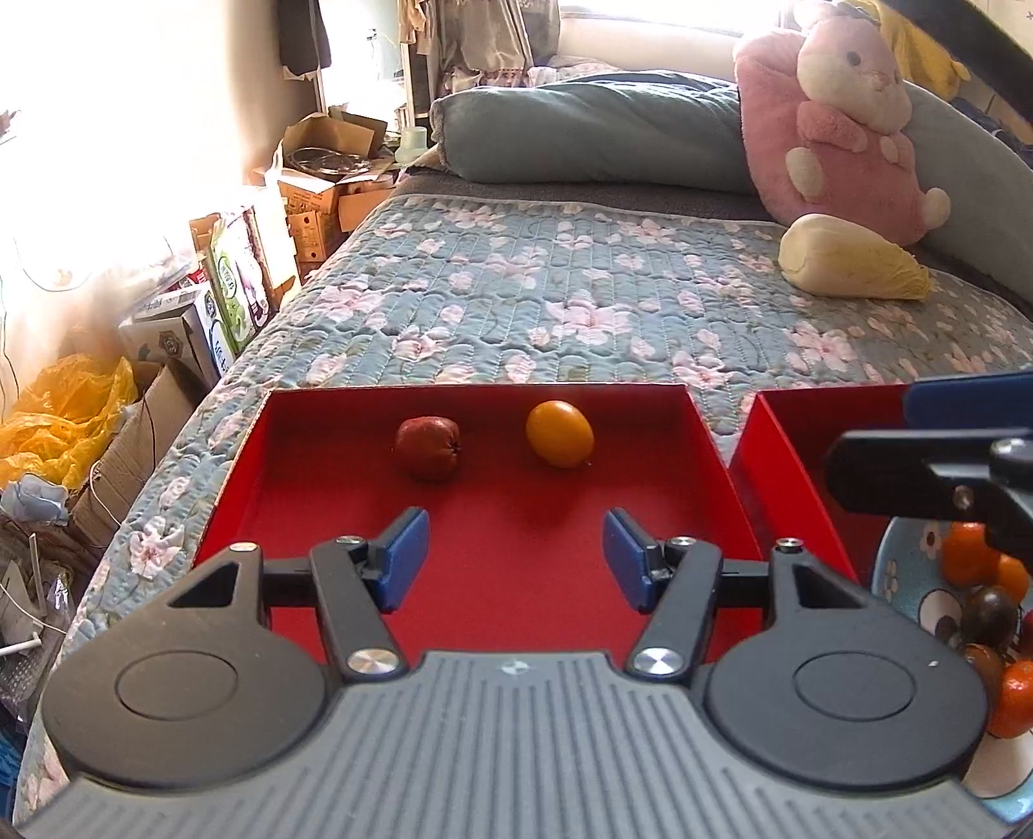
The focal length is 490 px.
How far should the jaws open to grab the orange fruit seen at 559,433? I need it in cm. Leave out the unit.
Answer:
3.2
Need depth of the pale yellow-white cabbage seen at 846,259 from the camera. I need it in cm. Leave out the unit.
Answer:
37.9
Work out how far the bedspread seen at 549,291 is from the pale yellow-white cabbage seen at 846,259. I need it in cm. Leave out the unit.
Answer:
30.0
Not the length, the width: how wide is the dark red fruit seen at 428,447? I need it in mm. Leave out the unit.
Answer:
33
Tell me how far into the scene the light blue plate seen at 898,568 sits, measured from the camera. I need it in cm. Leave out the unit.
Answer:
17.8
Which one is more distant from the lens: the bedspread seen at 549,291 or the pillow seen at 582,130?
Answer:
pillow
